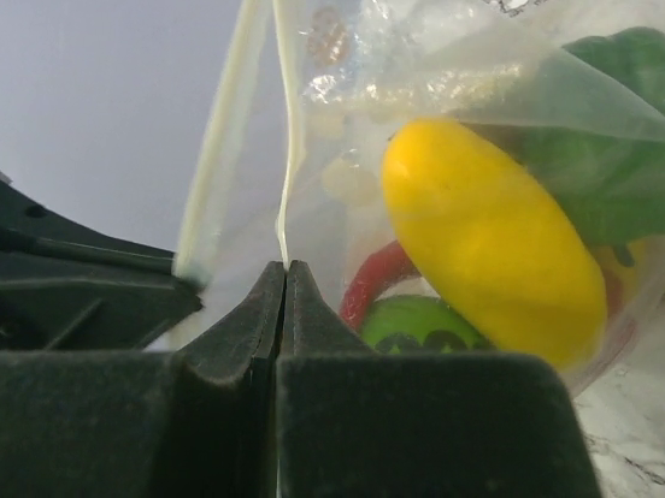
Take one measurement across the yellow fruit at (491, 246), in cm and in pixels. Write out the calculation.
Physical span ≈ 5.8 cm
Endpoints: (442, 297), (546, 192)
Span in pixels = √((546 - 442)² + (297 - 192)²) = 148 px
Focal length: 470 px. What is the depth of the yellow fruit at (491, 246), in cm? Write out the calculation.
Distance from the camera = focal length × physical span / span in pixels = 470 × 5.8 / 148 = 18.4 cm
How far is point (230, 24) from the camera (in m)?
0.63
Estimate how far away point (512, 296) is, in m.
0.18
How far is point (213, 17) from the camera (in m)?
0.62
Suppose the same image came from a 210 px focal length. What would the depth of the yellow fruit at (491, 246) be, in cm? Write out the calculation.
Distance from the camera = focal length × physical span / span in pixels = 210 × 5.8 / 148 = 8.2 cm
